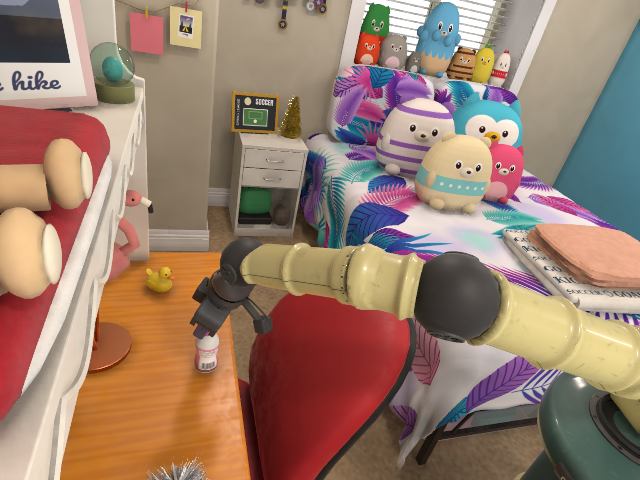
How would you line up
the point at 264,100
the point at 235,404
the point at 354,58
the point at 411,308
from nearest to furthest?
the point at 411,308 < the point at 235,404 < the point at 264,100 < the point at 354,58

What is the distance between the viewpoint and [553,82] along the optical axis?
3.17 meters

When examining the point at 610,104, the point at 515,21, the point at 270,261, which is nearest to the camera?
the point at 270,261

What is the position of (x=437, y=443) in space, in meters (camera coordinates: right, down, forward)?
(0.473, 0.820, 1.688)

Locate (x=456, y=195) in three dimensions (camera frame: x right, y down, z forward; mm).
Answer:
(670, -218, 2057)

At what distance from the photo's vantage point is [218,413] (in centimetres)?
77.7

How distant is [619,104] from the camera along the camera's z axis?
319.2 centimetres

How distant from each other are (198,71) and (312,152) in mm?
920

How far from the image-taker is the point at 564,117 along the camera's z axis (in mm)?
3373

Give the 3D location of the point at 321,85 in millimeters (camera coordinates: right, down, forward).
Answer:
(10, -1004, 2722)

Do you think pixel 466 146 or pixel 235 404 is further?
pixel 466 146

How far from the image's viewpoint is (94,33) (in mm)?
809

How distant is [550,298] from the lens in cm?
49.5

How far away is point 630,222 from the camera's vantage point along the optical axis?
10.171 feet

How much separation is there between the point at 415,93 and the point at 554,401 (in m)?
2.31

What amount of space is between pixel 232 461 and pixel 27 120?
0.59 m

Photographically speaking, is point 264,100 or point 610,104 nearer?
point 264,100

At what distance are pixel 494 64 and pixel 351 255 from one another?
122.55 inches

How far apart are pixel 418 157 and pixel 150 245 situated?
1.58 meters

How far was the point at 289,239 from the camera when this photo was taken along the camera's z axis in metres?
2.79

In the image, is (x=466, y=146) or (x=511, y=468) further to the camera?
(x=466, y=146)

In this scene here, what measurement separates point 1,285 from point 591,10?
377.0cm

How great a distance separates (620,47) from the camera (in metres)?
3.15
